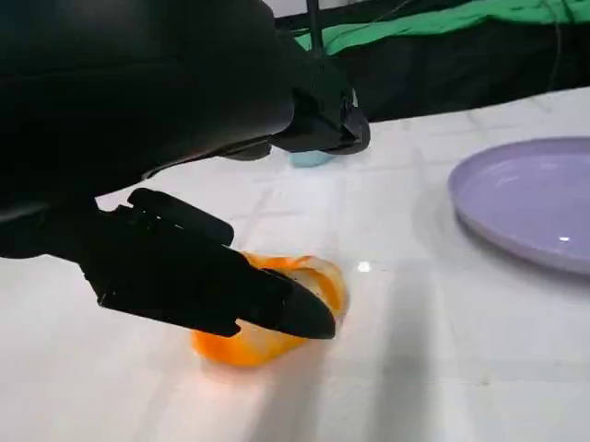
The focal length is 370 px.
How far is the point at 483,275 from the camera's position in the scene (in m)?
0.248

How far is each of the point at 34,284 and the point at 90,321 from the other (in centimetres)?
11.5

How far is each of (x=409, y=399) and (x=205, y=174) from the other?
41.3 centimetres

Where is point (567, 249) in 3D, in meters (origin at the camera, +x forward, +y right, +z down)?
(0.251, 0.187, 0.019)

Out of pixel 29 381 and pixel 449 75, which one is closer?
pixel 29 381

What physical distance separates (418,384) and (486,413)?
0.107ft

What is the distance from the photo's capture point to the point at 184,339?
248mm

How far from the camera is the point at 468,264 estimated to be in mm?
260

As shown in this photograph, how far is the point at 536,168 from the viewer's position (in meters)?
0.336

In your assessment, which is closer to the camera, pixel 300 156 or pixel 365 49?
pixel 300 156

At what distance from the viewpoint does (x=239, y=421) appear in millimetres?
189

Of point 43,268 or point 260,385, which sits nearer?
point 260,385

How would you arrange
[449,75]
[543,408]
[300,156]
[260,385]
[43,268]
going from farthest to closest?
[449,75], [300,156], [43,268], [260,385], [543,408]

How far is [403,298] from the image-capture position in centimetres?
24.4

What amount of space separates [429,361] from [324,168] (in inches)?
11.81

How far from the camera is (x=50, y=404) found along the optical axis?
0.221m

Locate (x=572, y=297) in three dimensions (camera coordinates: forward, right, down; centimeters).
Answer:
(21.8, 16.5, 4.6)

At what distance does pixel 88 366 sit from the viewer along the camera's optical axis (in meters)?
0.242

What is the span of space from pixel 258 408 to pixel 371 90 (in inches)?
27.89

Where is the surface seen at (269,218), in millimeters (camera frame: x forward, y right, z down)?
(372, -31, -4)

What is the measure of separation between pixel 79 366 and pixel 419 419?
0.721 ft

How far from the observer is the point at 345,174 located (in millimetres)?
431

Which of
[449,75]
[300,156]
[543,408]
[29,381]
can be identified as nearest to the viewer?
[543,408]
